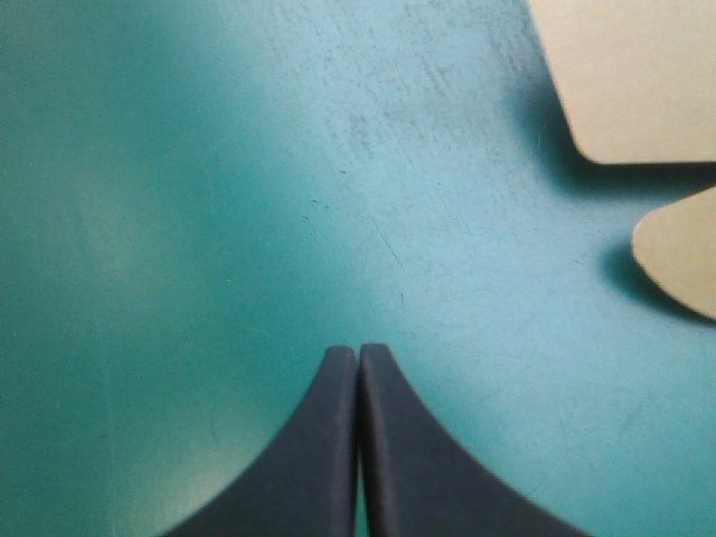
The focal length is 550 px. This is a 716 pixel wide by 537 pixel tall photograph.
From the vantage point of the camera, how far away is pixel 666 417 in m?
0.326

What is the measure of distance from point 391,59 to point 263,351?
0.234m

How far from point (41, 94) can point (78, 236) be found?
0.441 ft

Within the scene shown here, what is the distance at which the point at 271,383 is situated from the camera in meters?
0.368

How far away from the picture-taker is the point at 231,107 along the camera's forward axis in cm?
42.9

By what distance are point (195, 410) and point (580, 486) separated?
243mm

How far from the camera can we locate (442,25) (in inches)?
16.47

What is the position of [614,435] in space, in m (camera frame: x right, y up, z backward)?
(0.153, -0.114, -0.328)

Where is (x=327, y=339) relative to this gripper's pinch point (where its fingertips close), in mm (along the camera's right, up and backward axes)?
(-19, -34, -249)

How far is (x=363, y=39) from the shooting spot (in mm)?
426

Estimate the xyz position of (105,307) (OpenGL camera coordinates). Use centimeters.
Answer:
(-17.8, -4.8, -40.1)

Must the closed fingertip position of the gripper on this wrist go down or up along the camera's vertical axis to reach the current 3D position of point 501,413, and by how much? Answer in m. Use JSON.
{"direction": "down", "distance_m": 0.074}

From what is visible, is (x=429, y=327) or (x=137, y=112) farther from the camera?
(x=137, y=112)

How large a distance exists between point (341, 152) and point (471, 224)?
10.7 centimetres

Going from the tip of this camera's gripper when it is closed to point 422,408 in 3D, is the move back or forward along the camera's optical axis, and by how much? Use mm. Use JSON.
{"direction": "back", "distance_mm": 31}

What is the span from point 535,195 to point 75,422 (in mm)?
349

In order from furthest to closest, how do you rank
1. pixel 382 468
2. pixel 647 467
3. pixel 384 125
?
pixel 384 125, pixel 647 467, pixel 382 468

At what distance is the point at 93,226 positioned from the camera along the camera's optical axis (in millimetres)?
421

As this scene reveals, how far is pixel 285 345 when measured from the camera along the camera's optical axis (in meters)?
0.372

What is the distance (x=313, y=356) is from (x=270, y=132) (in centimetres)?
17.0

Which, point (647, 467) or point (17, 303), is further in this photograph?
point (17, 303)

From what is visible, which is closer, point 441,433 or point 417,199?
point 441,433

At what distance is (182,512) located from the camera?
1.168ft

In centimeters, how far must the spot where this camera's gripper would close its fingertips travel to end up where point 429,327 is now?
24.7

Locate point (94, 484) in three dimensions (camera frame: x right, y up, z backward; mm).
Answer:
(-171, -162, -370)

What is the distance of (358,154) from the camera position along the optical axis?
401 millimetres

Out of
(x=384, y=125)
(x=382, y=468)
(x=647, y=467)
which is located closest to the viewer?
(x=382, y=468)
